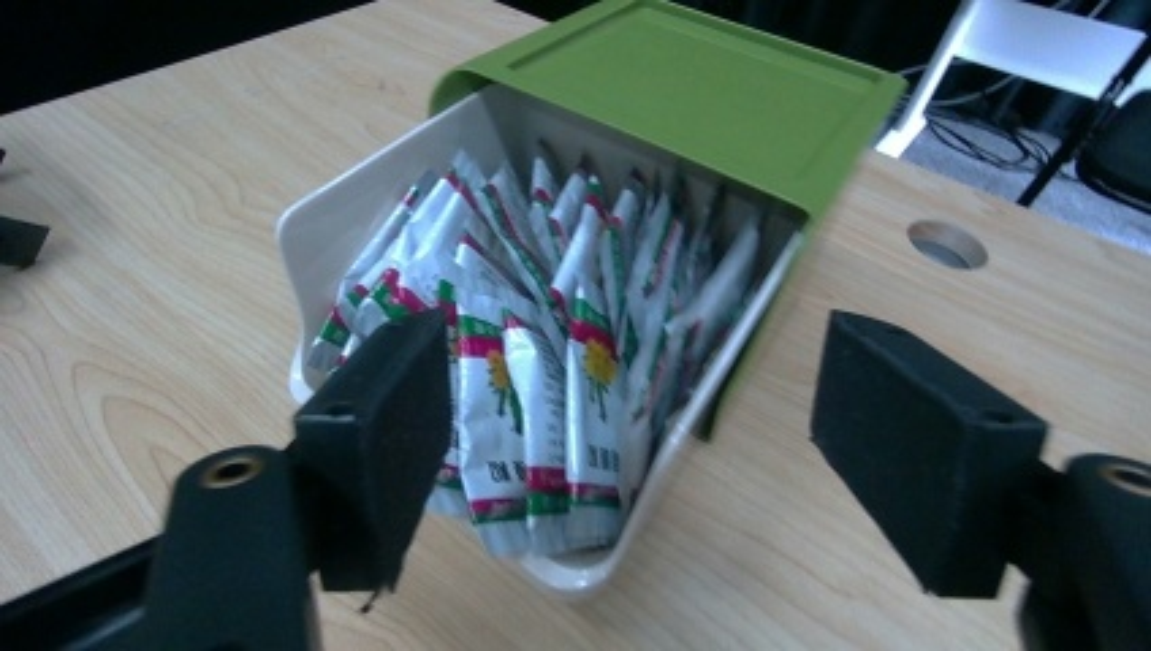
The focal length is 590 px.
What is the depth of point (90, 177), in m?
0.360
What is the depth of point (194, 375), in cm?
26.9
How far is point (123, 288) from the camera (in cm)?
30.1
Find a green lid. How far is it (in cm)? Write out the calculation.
Location: (761, 107)
Edges: (509, 44), (867, 144)
Size in pixels = sqrt((867 - 509)^2 + (144 - 44)^2) = 372 px
Actual size ≈ 14.1 cm
Depth = focal length * actual size / size in pixels = 590 * 14.1 / 372 = 22.4 cm
